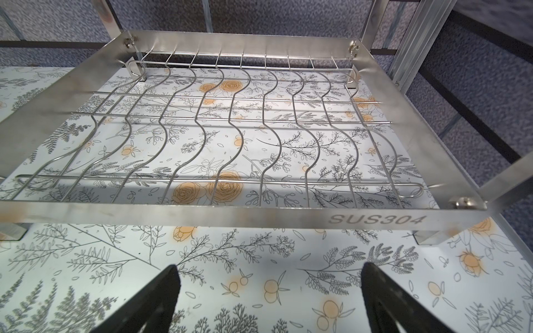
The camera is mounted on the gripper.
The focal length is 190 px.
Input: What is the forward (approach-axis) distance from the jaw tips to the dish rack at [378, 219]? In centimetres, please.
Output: Close to 4.4 cm.
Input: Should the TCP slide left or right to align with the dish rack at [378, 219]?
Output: Easy: right.
